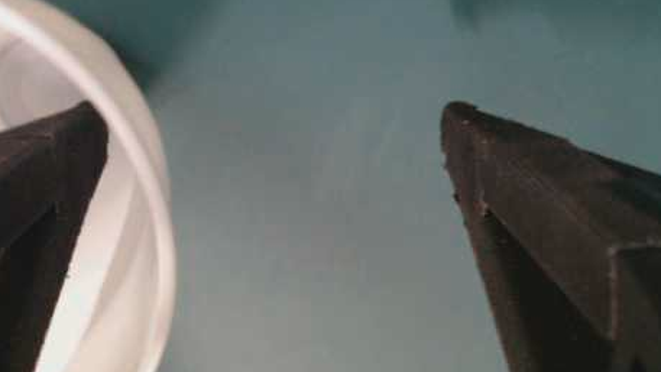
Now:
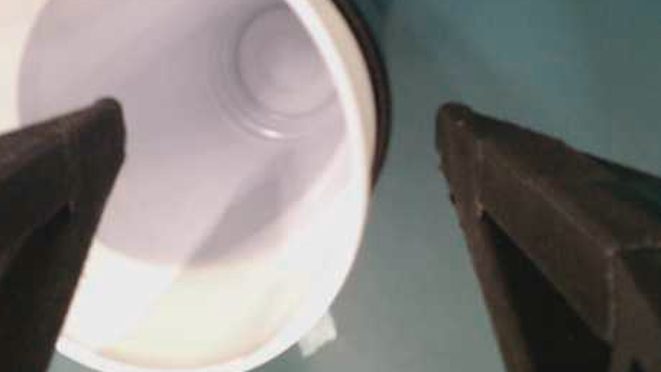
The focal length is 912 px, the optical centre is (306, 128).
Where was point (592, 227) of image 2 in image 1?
on the gripper
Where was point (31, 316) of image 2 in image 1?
on the gripper
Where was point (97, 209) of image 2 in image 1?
on the gripper
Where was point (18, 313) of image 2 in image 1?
on the gripper
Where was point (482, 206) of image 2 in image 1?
on the gripper
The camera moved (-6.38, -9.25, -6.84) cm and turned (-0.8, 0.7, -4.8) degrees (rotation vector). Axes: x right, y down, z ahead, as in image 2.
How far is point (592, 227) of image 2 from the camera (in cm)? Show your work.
Same point in image 1: it moves with the camera, so can't triangulate
Depth: about 7.3 cm
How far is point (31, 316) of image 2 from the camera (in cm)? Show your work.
Same point in image 1: it moves with the camera, so can't triangulate
Depth: about 10.4 cm
